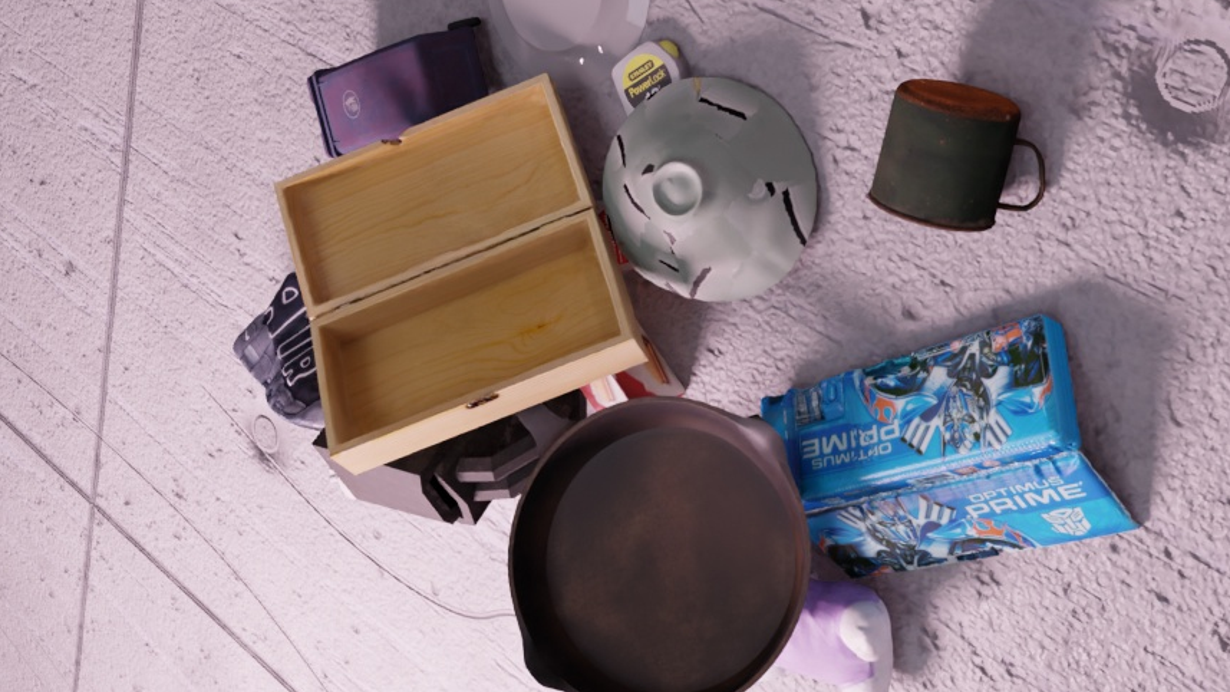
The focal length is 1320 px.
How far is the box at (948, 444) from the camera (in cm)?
92.7
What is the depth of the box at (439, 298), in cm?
103.6
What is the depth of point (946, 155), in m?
0.823
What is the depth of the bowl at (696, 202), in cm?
97.3
